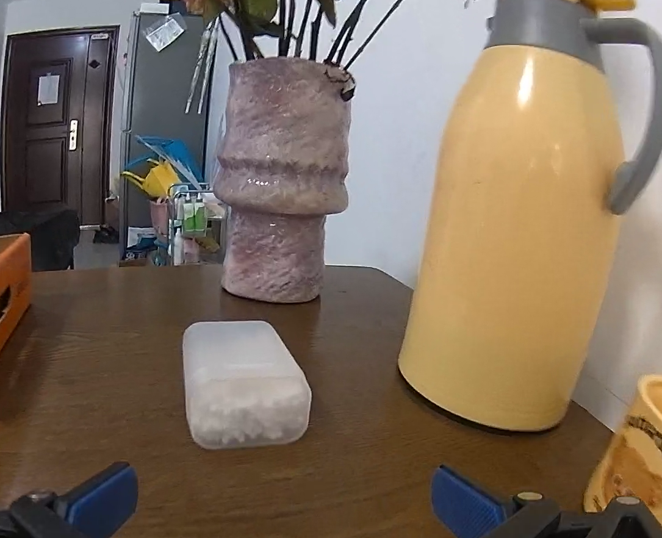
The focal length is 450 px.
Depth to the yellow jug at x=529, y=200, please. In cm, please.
24.8 cm.

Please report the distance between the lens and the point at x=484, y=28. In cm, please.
53.4 cm.

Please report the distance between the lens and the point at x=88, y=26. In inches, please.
139.9 in.

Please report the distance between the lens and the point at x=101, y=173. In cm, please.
408.1 cm.

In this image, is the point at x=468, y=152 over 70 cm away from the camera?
No.

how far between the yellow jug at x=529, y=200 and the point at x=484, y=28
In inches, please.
16.5 in.

